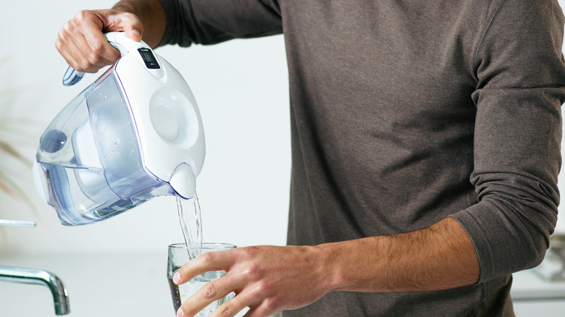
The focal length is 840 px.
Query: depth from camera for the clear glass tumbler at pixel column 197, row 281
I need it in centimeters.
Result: roughly 106.5 cm
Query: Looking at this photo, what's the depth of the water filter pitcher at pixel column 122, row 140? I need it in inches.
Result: roughly 41.3 in
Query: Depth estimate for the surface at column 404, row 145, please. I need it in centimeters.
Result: roughly 132.0 cm
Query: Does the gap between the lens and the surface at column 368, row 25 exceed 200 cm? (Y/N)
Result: N
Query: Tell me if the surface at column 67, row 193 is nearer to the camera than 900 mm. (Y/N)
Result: N
